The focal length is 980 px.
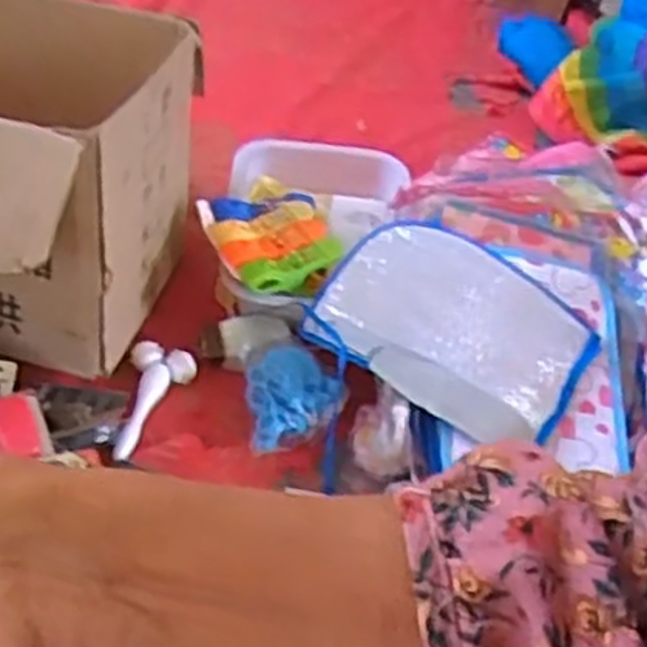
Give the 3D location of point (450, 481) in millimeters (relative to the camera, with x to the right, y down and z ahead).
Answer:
(39, 48, 306)

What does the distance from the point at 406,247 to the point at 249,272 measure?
0.558 feet

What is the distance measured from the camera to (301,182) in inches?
48.96

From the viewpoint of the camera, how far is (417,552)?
0.944 ft

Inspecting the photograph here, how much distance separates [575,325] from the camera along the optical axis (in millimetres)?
1037

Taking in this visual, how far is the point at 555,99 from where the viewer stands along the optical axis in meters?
1.43

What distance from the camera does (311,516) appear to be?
28.7cm

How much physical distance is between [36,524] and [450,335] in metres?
0.76

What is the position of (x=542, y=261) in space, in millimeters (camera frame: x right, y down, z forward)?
(232, -66, 1074)

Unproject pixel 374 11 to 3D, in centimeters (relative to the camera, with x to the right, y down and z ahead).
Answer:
(7.9, -49.3, 157.4)

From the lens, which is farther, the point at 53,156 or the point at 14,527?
the point at 53,156

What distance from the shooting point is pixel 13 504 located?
10.06 inches

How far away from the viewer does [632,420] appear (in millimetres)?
1007

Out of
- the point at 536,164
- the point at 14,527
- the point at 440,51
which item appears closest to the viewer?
the point at 14,527

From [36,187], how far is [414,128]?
28.77 inches

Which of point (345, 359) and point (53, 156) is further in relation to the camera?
point (345, 359)

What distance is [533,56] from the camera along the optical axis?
148.2cm

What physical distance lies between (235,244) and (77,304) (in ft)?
0.62

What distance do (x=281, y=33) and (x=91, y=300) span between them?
29.10 inches

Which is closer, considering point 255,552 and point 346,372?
point 255,552

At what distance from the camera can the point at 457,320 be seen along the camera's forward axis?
100.1 cm

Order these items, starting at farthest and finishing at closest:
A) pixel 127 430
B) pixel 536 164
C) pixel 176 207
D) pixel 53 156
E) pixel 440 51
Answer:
pixel 440 51, pixel 536 164, pixel 176 207, pixel 127 430, pixel 53 156

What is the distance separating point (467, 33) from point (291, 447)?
94.0 cm
